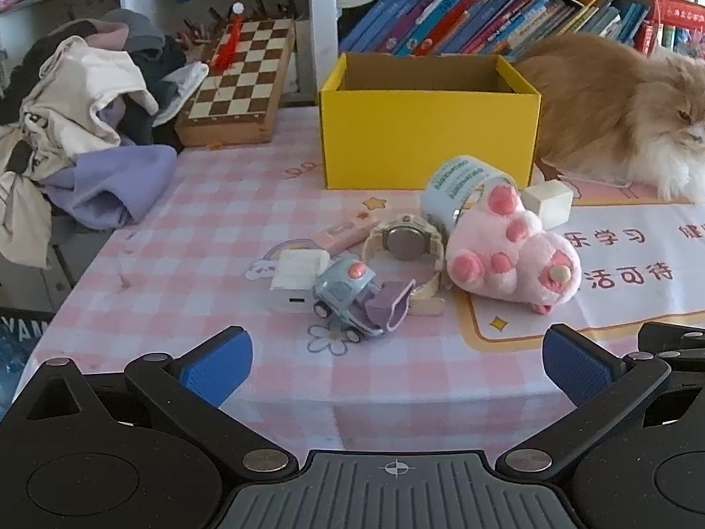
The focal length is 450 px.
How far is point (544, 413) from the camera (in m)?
0.294
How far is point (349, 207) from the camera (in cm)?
48.4
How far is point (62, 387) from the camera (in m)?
0.071
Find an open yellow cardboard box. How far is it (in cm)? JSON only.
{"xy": [427, 130], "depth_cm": 47.7}
